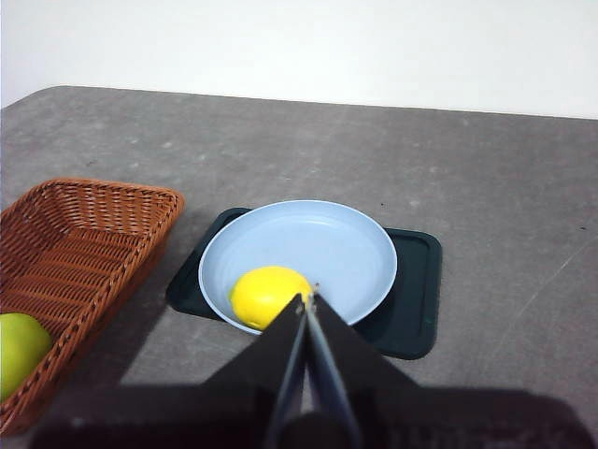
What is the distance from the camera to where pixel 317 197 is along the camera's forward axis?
21.90 inches

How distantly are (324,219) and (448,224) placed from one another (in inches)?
5.83

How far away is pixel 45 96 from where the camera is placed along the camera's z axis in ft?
2.921

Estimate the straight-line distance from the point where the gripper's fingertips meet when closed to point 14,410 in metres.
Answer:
0.268

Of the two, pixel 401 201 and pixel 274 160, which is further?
pixel 274 160

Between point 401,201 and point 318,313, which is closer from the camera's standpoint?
point 318,313

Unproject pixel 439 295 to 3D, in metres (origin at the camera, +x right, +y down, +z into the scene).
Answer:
(0.132, 0.071, 0.418)

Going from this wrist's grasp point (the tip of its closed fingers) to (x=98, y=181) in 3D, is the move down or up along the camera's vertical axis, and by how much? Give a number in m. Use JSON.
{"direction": "up", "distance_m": 0.078}

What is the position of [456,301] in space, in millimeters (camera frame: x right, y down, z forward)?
(146, 76, 411)

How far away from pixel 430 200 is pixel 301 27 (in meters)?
0.390

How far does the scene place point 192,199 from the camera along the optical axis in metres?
0.568

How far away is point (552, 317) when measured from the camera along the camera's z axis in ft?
1.275

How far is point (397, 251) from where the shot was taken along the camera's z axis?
18.29 inches

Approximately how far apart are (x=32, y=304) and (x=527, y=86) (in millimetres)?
735

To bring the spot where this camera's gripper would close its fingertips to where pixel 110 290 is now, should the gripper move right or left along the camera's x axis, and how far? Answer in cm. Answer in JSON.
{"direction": "left", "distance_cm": 16.8}

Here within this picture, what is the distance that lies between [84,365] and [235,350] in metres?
0.134

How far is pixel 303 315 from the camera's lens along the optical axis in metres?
0.112

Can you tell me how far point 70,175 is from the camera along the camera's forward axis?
632mm

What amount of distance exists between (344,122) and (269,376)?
0.672 meters

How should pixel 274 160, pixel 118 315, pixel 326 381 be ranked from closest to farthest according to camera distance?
pixel 326 381 < pixel 118 315 < pixel 274 160

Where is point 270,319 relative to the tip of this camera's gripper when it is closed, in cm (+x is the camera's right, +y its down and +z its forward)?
(-3.1, 5.1, 23.1)

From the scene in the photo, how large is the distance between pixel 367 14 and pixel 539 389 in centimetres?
58.2

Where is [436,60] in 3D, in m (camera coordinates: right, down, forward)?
(0.212, -0.265, 0.688)

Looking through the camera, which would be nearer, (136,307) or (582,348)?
(582,348)

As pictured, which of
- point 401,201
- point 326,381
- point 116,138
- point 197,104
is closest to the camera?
point 326,381

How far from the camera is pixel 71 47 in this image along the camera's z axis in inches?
34.02

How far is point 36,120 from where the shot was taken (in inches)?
31.46
